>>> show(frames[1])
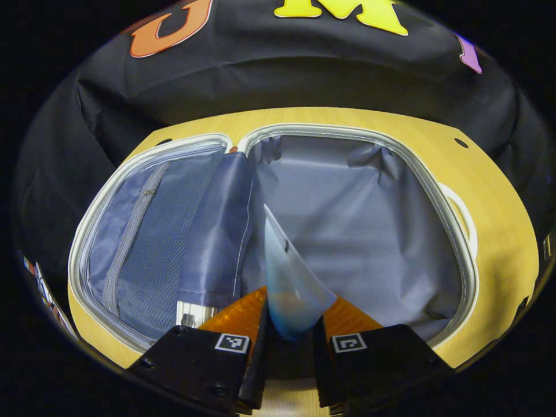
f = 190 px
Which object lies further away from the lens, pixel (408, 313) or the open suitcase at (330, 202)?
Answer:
The open suitcase at (330, 202).
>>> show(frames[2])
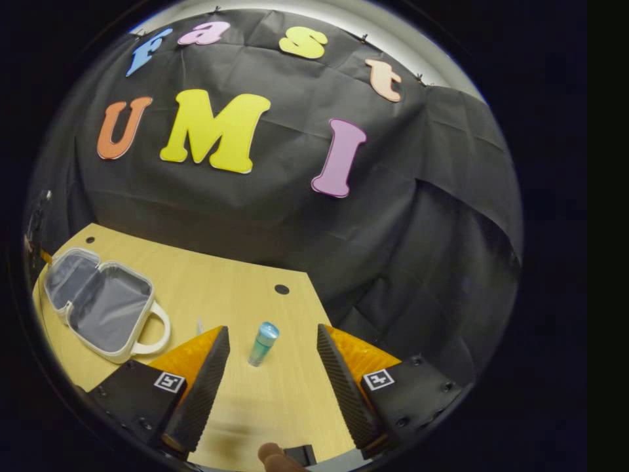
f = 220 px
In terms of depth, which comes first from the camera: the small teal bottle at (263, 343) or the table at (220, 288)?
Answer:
The small teal bottle.
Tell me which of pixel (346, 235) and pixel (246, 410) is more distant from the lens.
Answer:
Pixel (346, 235).
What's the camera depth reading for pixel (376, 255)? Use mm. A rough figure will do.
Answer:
981 mm.
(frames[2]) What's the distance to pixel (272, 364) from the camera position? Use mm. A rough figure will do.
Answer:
416 mm.
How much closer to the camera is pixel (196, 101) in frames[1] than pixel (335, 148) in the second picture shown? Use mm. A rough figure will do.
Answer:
326 mm.
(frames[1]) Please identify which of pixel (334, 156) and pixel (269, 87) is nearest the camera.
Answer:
Pixel (334, 156).
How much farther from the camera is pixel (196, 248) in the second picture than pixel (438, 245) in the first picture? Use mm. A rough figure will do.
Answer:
603 mm.
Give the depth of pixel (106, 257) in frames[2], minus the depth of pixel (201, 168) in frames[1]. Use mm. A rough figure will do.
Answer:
255 mm.
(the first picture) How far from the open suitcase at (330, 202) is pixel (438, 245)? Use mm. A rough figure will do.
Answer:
135 mm.
